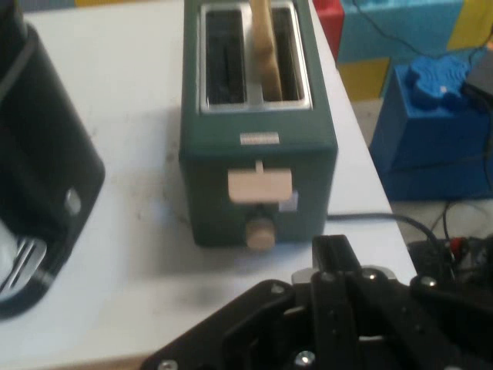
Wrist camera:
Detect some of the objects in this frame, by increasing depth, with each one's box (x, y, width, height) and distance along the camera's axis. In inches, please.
1. green toaster: [179, 0, 158, 249], 14.5 in
2. bread slice: [250, 0, 33, 101], 14.8 in
3. black coffee machine: [0, 2, 105, 317], 17.0 in
4. blue plastic block: [370, 56, 119, 144], 38.1 in
5. blue plastic block: [337, 0, 126, 62], 45.9 in

